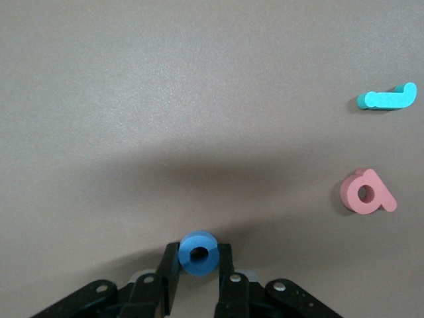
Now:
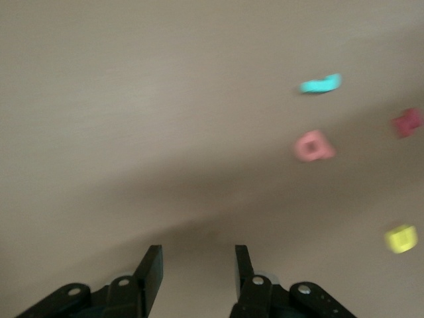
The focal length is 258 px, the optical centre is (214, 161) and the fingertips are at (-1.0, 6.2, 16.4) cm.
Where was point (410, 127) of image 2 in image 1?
out of view
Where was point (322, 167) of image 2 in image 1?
[375, 224]
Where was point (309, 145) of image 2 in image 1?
[358, 191]
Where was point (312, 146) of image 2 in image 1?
[364, 192]
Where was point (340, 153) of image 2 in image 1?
[402, 209]
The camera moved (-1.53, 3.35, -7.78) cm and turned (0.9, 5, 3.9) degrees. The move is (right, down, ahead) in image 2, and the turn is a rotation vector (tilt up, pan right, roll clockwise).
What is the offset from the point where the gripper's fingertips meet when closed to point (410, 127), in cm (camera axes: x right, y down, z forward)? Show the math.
In image 1: out of view, so can't triangulate
Depth ≈ 26.0 cm
Right of the camera ≈ 20.1 cm
Down from the camera ≈ -3.5 cm
From the fingertips = (right, down, depth) − fingertips = (20.1, -3.5, 26.0) − (-1.0, 6.2, 16.4) = (21.1, -9.7, 9.6) cm
Is that point where the fingertips would close? no
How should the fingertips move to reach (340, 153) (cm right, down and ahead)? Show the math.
In image 1: (402, 209)
Lens distortion: small
Corrected for the turn = (402, 209) rotated by (-0.9, -5, -3.9) degrees = (373, 199)
Shift in y = 199 − 153 = 46 px
Pixels from centre = 199 − 161 = 38 px
Depth = (focal length × move down − pixels from centre × move ahead) / shift = (258 × 3.35 − 38 × (-7.78)) / 46 = (864.3 − (-295.64)) / 46 = 1159.94 / 46 = 25.2 cm
Right of the camera = (x − centre x) × depth / focal length = (340 − 214) × 25.2 / 258 = 12.3 cm
Down from the camera = (y − centre y) × depth / focal length = (153 − 161) × 25.2 / 258 = -0.8 cm
From the fingertips = (right, down, depth) − fingertips = (12.3, -0.8, 25.2) − (-1.0, 6.2, 16.4) = (13.3, -7.0, 8.8) cm
Is that point where the fingertips would close? no
